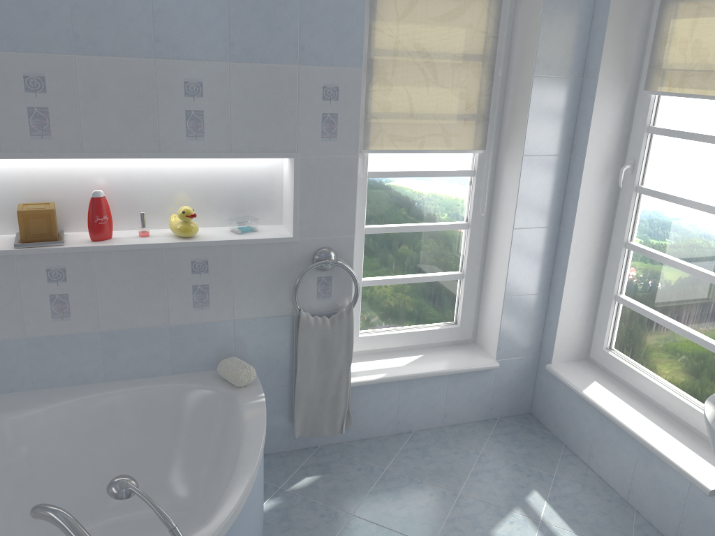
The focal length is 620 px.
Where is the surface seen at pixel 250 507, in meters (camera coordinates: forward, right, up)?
(1.98, -0.34, -0.76)

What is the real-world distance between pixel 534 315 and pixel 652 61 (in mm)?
1228

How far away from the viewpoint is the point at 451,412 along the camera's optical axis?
305cm

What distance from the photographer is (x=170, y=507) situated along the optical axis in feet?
7.75

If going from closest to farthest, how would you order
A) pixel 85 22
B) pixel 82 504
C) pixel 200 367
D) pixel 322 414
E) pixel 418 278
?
pixel 85 22
pixel 82 504
pixel 200 367
pixel 322 414
pixel 418 278

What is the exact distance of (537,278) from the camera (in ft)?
9.69

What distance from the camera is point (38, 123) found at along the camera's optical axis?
207 cm

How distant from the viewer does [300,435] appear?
2.73 metres

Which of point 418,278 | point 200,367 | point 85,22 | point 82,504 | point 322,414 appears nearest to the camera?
point 85,22

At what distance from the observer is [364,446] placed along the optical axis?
2869 millimetres

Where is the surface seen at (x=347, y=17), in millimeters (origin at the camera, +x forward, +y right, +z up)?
(2288, -37, 927)

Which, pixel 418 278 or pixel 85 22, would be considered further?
pixel 418 278

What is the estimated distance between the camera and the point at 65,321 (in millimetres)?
2307

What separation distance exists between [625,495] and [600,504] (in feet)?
0.40

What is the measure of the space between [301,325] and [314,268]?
0.25 meters

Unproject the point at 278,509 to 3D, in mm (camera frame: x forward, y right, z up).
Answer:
(2444, -310, -952)

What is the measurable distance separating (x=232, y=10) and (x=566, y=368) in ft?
7.10

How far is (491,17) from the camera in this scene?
8.68ft

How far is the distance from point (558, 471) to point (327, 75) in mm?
1969

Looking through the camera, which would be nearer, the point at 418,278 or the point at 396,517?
the point at 396,517

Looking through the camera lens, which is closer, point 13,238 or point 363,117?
point 13,238

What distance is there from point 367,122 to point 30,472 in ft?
6.03

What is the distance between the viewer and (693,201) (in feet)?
7.97
